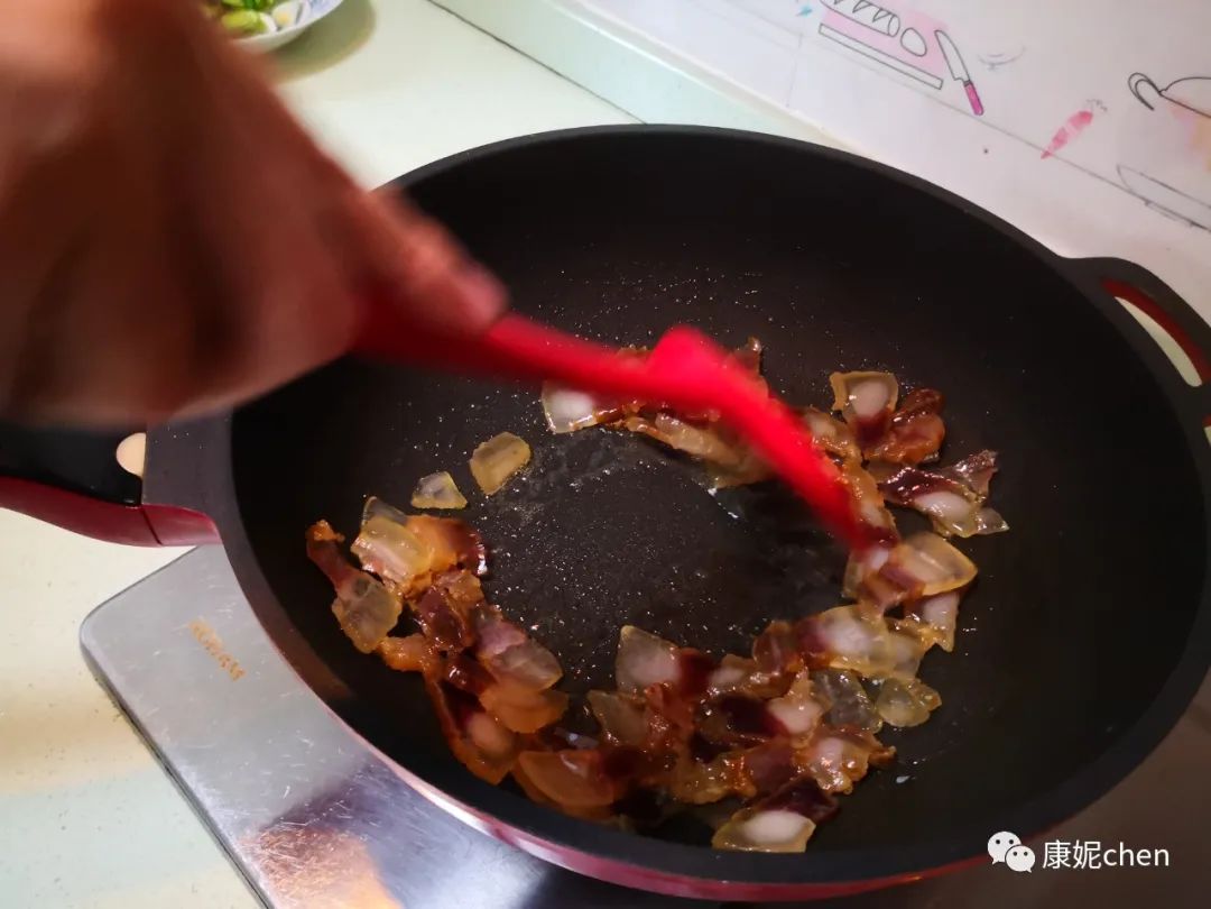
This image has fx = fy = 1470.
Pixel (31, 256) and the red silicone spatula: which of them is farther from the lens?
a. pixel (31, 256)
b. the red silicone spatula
b.
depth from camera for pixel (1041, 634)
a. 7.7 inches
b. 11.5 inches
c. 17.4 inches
c.
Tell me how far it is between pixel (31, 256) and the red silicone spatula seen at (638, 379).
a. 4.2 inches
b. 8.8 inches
b.
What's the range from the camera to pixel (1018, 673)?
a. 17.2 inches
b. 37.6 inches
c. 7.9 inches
a.
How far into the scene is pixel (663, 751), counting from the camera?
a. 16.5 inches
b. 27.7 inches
a.
